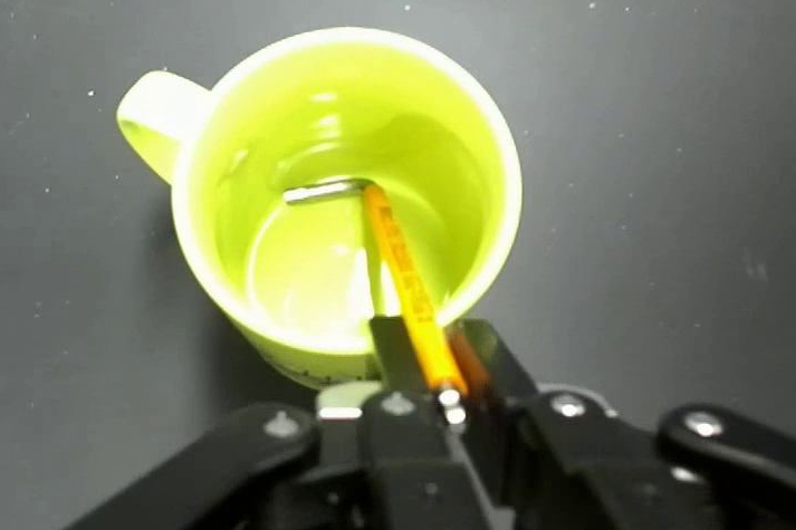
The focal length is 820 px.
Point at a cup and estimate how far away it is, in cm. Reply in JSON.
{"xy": [345, 104], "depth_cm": 24.1}
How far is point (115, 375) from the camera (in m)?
0.295
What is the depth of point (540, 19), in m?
0.313
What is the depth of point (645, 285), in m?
0.285
